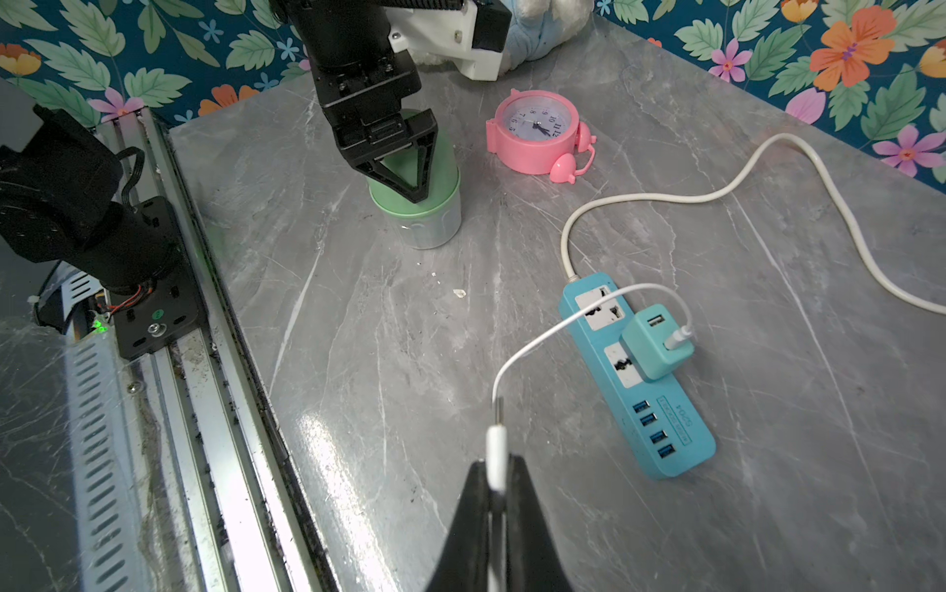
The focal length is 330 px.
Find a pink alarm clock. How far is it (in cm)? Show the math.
Pixel: (537, 130)
Endpoints: (491, 119), (593, 148)
Size in the image = √((593 - 491)² + (148 - 119)²) = 106 px
Real size ≈ 13.9 cm
Distance = focal length × real size / size in the image = 330 × 13.9 / 106 = 43.3 cm
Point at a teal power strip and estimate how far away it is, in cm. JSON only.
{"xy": [661, 424], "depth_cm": 24.7}
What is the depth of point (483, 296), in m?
0.340
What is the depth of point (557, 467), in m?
0.264
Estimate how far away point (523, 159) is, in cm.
40.2
